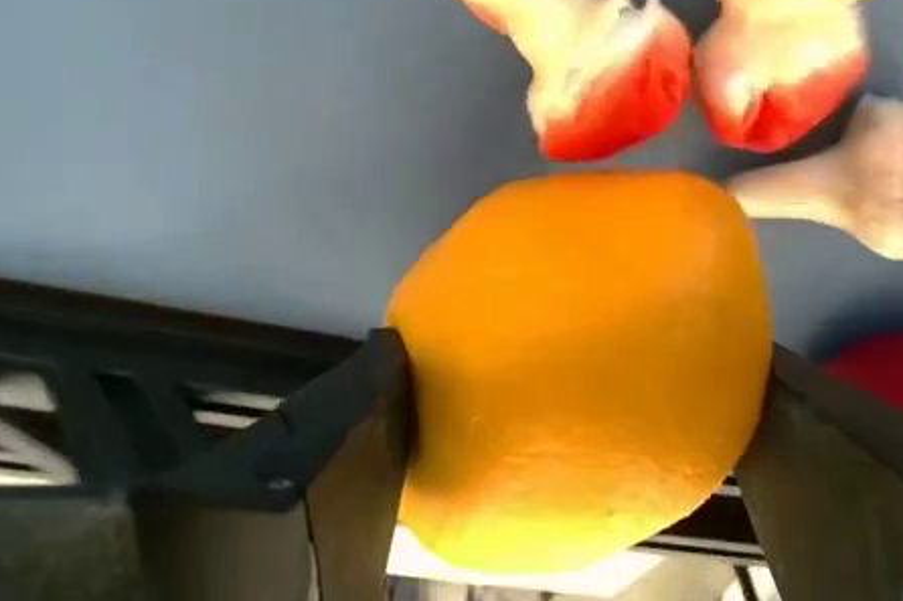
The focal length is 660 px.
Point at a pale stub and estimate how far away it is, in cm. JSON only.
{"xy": [869, 177], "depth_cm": 10.7}
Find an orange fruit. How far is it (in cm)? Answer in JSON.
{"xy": [576, 381], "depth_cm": 8.3}
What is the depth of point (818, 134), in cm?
11.5
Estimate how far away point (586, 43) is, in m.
0.08
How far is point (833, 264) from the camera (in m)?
0.15
